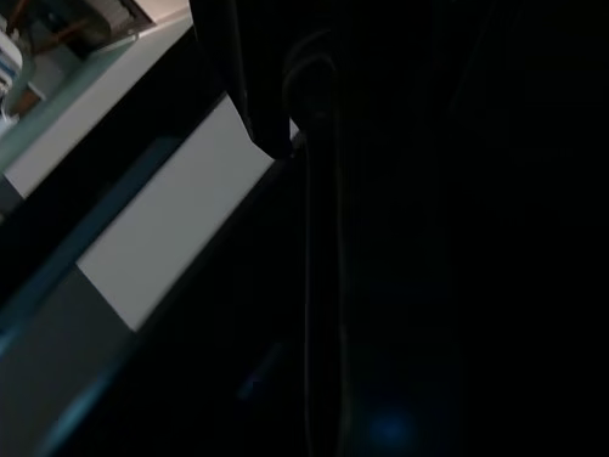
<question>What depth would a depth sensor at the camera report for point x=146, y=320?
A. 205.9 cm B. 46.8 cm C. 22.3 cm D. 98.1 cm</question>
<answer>B. 46.8 cm</answer>
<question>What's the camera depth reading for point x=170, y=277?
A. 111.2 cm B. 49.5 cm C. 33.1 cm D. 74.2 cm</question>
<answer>B. 49.5 cm</answer>
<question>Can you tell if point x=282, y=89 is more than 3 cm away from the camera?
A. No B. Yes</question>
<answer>B. Yes</answer>
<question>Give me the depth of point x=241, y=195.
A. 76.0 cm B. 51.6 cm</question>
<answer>B. 51.6 cm</answer>
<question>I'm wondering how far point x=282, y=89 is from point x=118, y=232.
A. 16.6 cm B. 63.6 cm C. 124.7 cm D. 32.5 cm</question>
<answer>B. 63.6 cm</answer>
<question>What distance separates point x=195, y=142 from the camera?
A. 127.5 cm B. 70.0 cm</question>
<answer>B. 70.0 cm</answer>
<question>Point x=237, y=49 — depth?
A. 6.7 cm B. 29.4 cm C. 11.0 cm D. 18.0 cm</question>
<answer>A. 6.7 cm</answer>
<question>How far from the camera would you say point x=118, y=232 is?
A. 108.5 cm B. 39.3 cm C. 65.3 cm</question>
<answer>C. 65.3 cm</answer>
